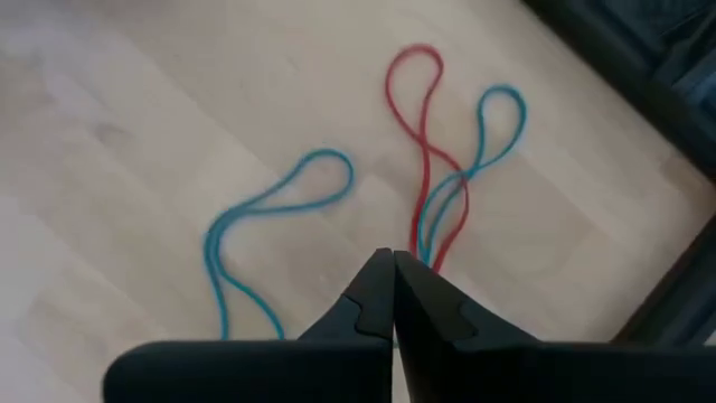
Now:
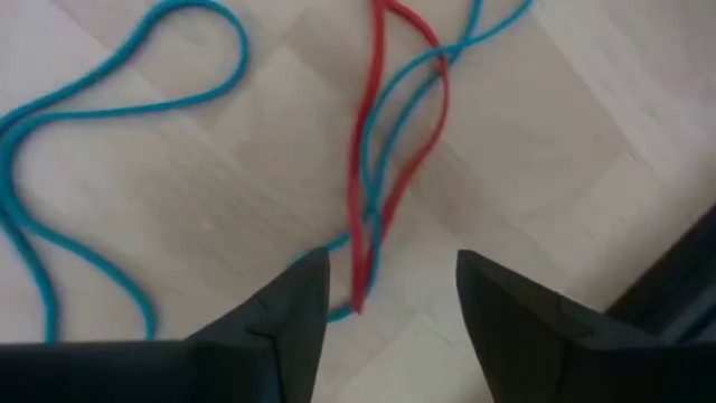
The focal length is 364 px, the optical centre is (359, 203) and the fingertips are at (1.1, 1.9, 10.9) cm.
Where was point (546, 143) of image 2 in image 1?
[536, 227]
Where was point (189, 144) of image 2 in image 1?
[318, 229]
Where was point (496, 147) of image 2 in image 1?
[503, 229]
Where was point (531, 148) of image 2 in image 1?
[527, 230]
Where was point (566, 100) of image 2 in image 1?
[546, 199]
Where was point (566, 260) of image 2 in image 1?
[562, 309]
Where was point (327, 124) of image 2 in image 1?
[397, 216]
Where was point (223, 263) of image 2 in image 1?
[330, 303]
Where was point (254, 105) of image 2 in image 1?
[355, 206]
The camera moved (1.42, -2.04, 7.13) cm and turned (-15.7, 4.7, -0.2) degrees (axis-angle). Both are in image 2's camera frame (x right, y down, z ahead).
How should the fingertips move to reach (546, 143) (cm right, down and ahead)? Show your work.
In image 1: (536, 227)
Lens distortion: small
Corrected for the turn = (536, 227) rotated by (15.7, -4.7, 0.2) degrees = (503, 128)
Disparity in x = 503 - 546 = -43 px
Pixels from centre = 503 - 359 = 144 px
Depth = (focal length * move right - pixels from centre * move ahead) / disparity = (364 * 1.42 - 144 * 7.13) / (-43) = (516.88 - 1026.72) / (-43) = -509.84 / (-43) = 11.9 cm
Right of the camera = (x - centre x) * depth / focal length = (546 - 359) * 11.9 / 364 = 6.1 cm
Down from the camera = (y - centre y) * depth / focal length = (143 - 203) * 11.9 / 364 = -2.0 cm
From the fingertips = (right, down, depth) - fingertips = (6.1, -2.0, 11.9) - (1.1, 1.9, 10.9) = (5.0, -3.9, 1.0) cm
Between the fingers? no
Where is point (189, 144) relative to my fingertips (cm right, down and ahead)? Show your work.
In image 1: (318, 229)
Lens distortion: small
Corrected for the turn = (318, 229) rotated by (15.7, -4.7, 0.2) degrees = (286, 128)
Disparity in x = 286 - 189 = 97 px
Pixels from centre = 286 - 359 = -73 px
Depth = (focal length * move right - pixels from centre * move ahead) / disparity = (364 * 1.42 - (-73) * 7.13) / 97 = (516.88 - (-520.49)) / 97 = 1037.37 / 97 = 10.7 cm
Right of the camera = (x - centre x) * depth / focal length = (189 - 359) * 10.7 / 364 = -5.0 cm
Down from the camera = (y - centre y) * depth / focal length = (144 - 203) * 10.7 / 364 = -1.7 cm
From the fingertips = (right, down, depth) - fingertips = (-5.0, -1.7, 10.7) - (1.1, 1.9, 10.9) = (-6.1, -3.6, -0.2) cm
Between the fingers? no
